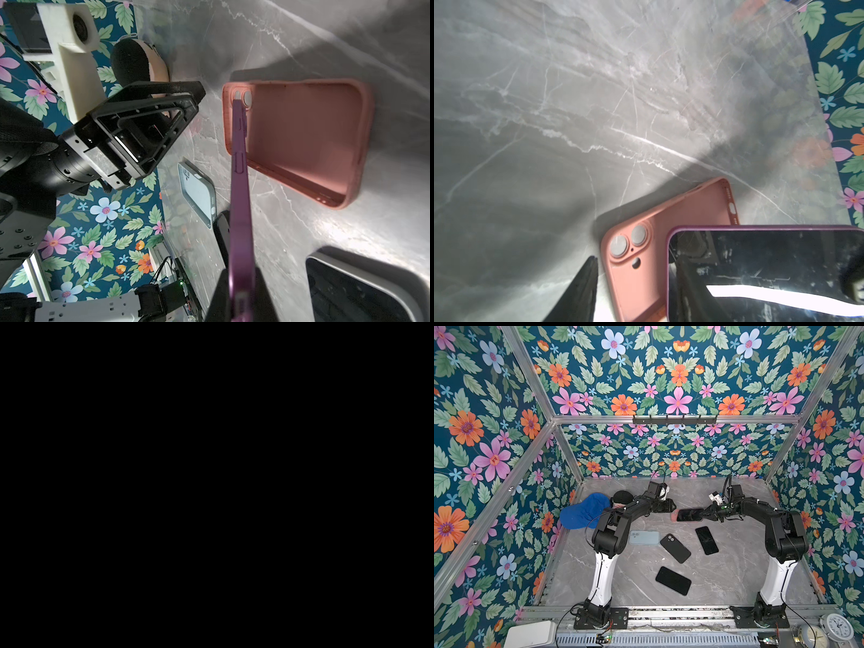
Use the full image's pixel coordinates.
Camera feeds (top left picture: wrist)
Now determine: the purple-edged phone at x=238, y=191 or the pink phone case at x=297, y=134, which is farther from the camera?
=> the pink phone case
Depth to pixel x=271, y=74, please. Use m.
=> 0.163 m
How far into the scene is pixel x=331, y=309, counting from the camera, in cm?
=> 13.5 cm
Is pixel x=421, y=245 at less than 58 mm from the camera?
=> no
